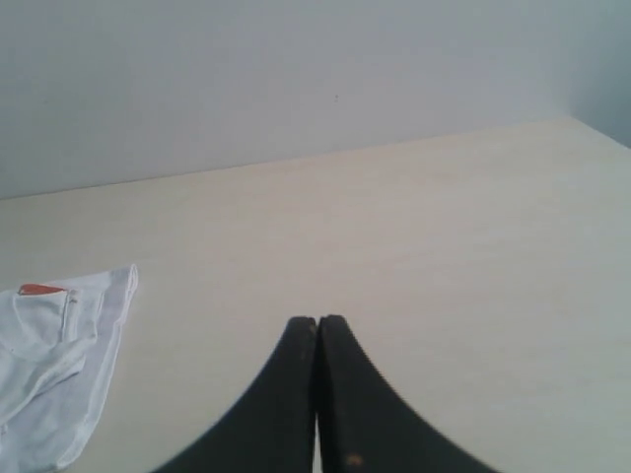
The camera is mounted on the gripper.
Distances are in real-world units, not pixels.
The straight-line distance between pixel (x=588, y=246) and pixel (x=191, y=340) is 34.8 centimetres.
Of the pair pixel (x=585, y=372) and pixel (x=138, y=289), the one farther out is pixel (x=138, y=289).
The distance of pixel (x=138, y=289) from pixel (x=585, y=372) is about 36.5 centimetres.
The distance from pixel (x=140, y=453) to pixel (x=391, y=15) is 49.9 centimetres.
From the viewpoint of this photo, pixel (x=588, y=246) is 43.0 centimetres away.
